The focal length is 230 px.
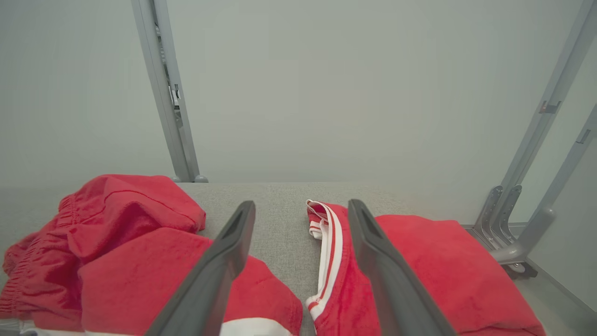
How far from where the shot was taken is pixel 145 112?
591 millimetres

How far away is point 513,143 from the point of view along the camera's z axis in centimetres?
63.2

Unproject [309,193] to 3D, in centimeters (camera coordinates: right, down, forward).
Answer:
(1.8, 1.1, 38.2)

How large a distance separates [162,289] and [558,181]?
787 millimetres

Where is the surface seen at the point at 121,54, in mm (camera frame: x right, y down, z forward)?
(-417, -309, 525)

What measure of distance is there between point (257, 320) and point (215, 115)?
568 mm

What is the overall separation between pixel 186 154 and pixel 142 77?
0.696 ft

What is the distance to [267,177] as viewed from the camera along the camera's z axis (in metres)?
0.697

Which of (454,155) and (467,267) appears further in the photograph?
(454,155)

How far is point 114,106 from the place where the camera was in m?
0.579

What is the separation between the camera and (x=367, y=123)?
619 mm

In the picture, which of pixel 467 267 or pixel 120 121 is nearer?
pixel 467 267

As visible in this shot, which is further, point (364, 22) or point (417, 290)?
point (364, 22)

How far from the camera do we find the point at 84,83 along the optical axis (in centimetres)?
54.9

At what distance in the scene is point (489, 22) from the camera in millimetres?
487

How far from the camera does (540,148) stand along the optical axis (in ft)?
1.994

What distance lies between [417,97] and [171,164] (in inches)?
27.32
